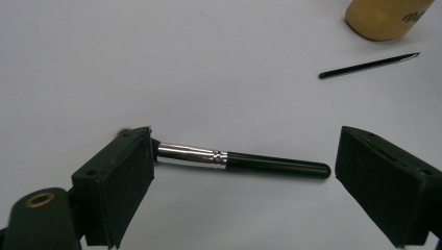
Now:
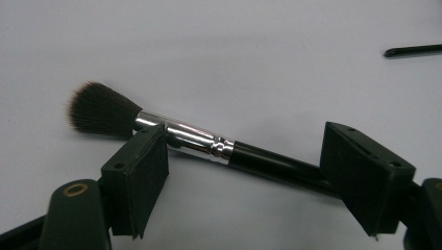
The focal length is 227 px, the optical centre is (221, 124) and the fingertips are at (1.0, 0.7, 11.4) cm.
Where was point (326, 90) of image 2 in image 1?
[288, 107]
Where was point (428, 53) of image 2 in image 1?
[347, 73]
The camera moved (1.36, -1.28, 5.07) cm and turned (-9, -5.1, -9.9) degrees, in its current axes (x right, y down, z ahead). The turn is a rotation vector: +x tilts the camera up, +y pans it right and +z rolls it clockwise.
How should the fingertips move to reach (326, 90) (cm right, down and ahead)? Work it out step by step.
In image 1: (288, 107)
Lens distortion: small
Without the rotation = (288, 107) rotated by (9, 5.1, 9.9) degrees = (317, 84)
Shift in x = 317 - 326 = -9 px, too small to triangulate
Depth by eye ~ 13.6 cm
Right of the camera = (x - centre x) * depth / focal length = (326 - 221) * 13.6 / 227 = 6.3 cm
Down from the camera = (y - centre y) * depth / focal length = (90 - 124) * 13.6 / 227 = -2.0 cm
From the fingertips = (right, down, depth) - fingertips = (6.3, -2.0, 13.6) - (1.0, 0.7, 11.4) = (5.3, -2.7, 2.2) cm
If I closed now, would that point be between the fingertips? no
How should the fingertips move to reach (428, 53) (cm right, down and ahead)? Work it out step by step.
In image 1: (347, 73)
Lens distortion: small
Without the rotation = (347, 73) rotated by (9, 5.1, 9.9) degrees = (392, 57)
Shift in x = 392 - 428 = -36 px
Pixels from centre = 392 - 221 = 171 px
Depth = (focal length * move right - pixels from centre * move ahead) / shift = (227 * 1.36 - 171 * 5.07) / (-36) = (308.72 - 866.97) / (-36) = -558.25 / (-36) = 15.5 cm
Right of the camera ~ 14.3 cm
Down from the camera ~ -4.9 cm
From the fingertips = (right, down, depth) - fingertips = (14.3, -4.9, 15.5) - (1.0, 0.7, 11.4) = (13.3, -5.6, 4.1) cm
If I closed now, would that point be between the fingertips? no
